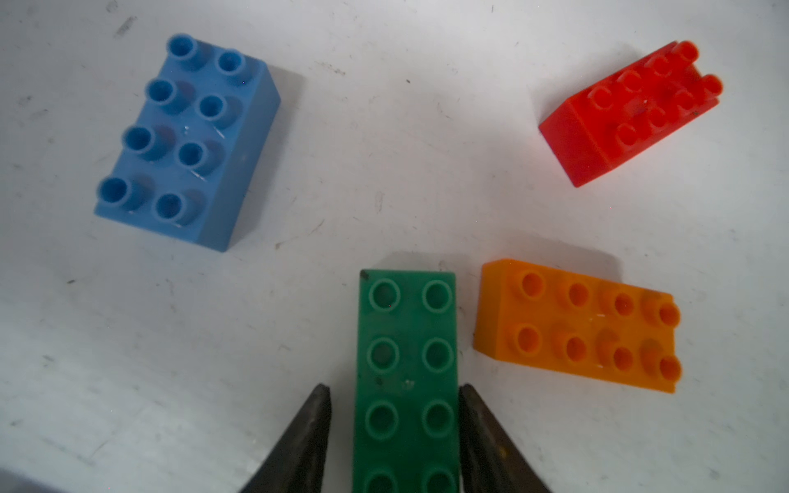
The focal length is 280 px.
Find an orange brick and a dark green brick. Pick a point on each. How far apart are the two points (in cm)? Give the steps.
Orange brick: at (560, 321), depth ≈ 8.8 cm
Dark green brick: at (407, 459), depth ≈ 7.4 cm
Offset in the image plane ≈ 5.8 cm
Depth offset = 8.8 - 7.4 = 1.4 cm
Distance = sqrt(offset in the image plane^2 + depth offset^2) = sqrt(5.8^2 + 1.4^2) = 6.0 cm
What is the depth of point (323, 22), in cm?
11.8
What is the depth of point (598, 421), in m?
0.105
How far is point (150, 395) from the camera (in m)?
0.090
